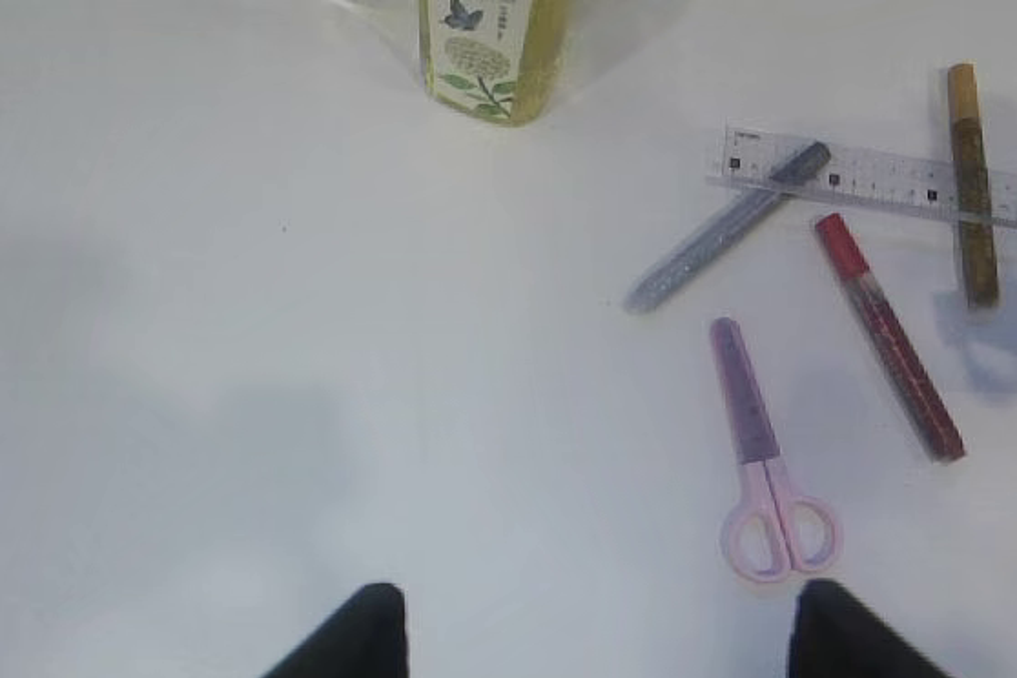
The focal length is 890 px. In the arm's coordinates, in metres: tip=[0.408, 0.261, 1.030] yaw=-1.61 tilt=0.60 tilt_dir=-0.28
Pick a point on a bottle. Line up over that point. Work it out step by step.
Bottle: at (493, 53)
Where the gripper would land: (487, 612)
Gap right in the image ≈ -0.009 m
Gap up in the image ≈ 0.226 m
Image right, in the arm's axes = (cos(yaw), sin(yaw)) = (cos(-1.61), sin(-1.61)) = (-0.039, -0.999)
Image up, in the arm's axes = (-sin(yaw), cos(yaw)) = (0.999, -0.039)
Move = gap right · image right + gap up · image up = -0.009 · (-0.039, -0.999) + 0.226 · (0.999, -0.039) = (0.226, 0.000) m
New position = tip + move = (0.408, 0.261) + (0.226, 0.000) = (0.634, 0.261) m
Length of the move = √(0.226² + 0.000²) = 0.226 m
Lined up to begin with (within 0.02 m)? 0.226 ≥ 0.02, so no
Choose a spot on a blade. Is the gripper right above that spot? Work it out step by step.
Blade: at (755, 438)
Where the gripper would land: (487, 612)
Gap right in the image ≈ 0.118 m
Gap up in the image ≈ 0.079 m
Image right, in the arm's axes = (cos(yaw), sin(yaw)) = (cos(-1.61), sin(-1.61)) = (-0.039, -0.999)
Image up, in the arm's axes = (-sin(yaw), cos(yaw)) = (0.999, -0.039)
Move = gap right · image right + gap up · image up = 0.118 · (-0.039, -0.999) + 0.079 · (0.999, -0.039) = (0.074, -0.121) m
New position = tip + move = (0.408, 0.261) + (0.074, -0.121) = (0.482, 0.140) m
Length of the move = √(0.074² + (-0.121)²) = 0.142 m
Lined up (within 0.02 m)? 0.142 ≥ 0.02, so no
